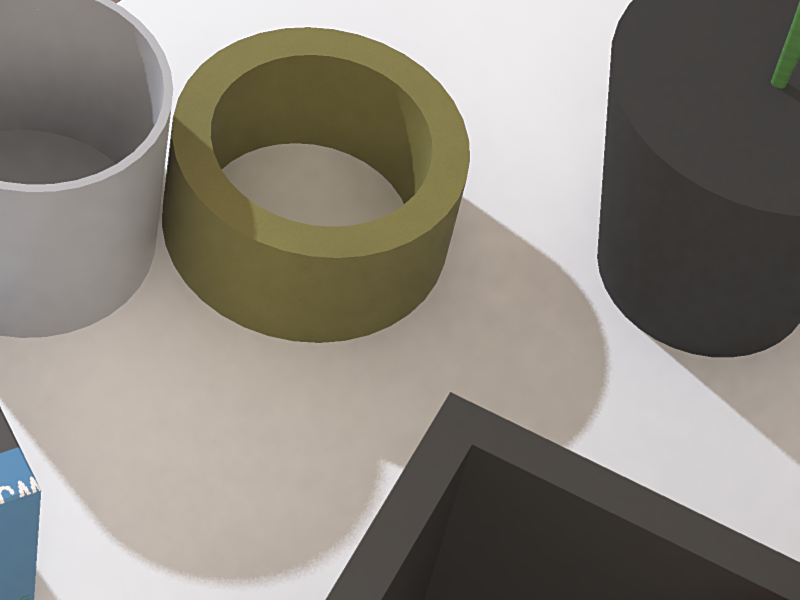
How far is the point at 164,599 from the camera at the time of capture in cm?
81.3

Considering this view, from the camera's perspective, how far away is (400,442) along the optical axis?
2.828 ft

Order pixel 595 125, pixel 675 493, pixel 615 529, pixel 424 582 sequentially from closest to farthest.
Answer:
pixel 615 529 < pixel 424 582 < pixel 675 493 < pixel 595 125

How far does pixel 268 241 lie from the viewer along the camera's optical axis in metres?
0.844

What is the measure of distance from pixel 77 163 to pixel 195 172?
69mm

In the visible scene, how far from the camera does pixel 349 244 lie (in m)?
0.848

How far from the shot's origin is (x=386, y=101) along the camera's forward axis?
0.903m

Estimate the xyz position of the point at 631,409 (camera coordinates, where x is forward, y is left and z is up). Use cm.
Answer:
(88.4, -8.0, -3.8)

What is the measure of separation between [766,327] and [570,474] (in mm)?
190

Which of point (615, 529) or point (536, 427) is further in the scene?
point (536, 427)

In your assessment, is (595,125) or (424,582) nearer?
(424,582)

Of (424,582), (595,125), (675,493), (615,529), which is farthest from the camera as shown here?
(595,125)

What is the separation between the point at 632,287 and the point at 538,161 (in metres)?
0.078

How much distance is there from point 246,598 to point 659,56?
22.2 centimetres

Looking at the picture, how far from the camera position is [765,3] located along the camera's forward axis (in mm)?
867

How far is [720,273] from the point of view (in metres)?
0.851

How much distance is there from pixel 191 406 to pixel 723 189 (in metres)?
0.191

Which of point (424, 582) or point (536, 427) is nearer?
point (424, 582)

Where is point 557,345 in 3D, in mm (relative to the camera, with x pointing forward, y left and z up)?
(896, -55, -16)

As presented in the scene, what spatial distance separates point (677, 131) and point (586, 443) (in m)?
0.116

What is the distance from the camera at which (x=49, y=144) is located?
911mm

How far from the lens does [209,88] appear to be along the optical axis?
87.9cm

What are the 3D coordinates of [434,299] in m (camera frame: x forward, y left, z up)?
(0.900, -0.012, 0.000)
